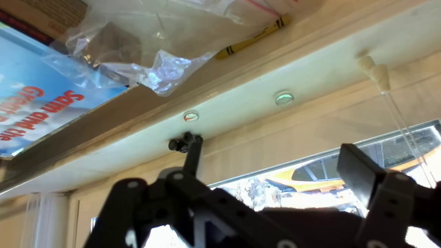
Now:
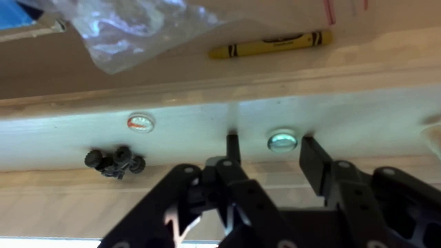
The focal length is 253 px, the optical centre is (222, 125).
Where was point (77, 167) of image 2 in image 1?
[166, 153]
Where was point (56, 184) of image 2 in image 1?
[157, 167]
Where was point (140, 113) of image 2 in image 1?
[189, 111]
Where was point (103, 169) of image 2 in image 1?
[180, 149]
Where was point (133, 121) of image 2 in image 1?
[186, 117]
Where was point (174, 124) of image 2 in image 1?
[209, 111]
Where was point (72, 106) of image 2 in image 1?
[153, 119]
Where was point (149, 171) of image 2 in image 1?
[206, 143]
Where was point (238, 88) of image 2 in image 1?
[235, 79]
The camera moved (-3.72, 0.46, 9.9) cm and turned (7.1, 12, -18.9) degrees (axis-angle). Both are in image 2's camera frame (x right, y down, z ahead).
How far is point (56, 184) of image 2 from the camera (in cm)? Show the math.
Same point in image 1: (157, 167)
Lens distortion: small
Without the rotation = (157, 167) rotated by (-7.1, -12, 18.9) degrees = (78, 169)
Parallax in x = 78 - 56 = 22 px
Pixels from centre = 78 - 222 = -144 px
Depth = (focal length * move right - pixels from centre * move ahead) / parallax = (253 * (-3.72) - (-144) * 9.9) / 22 = (-941.16 - (-1425.6)) / 22 = 484.44 / 22 = 22.0 cm
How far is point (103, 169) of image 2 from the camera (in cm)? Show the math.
Same point in image 1: (180, 149)
Lens distortion: small
Without the rotation = (180, 149) rotated by (-7.1, -12, 18.9) degrees = (111, 158)
Parallax in y = 158 - 169 = -11 px
Pixels from centre = 158 - 125 = 33 px
Depth = (focal length * move down - pixels from centre * move ahead) / parallax = (253 * 0.46 - 33 * 9.9) / (-11) = (116.38 - 326.7) / (-11) = -210.32 / (-11) = 19.1 cm
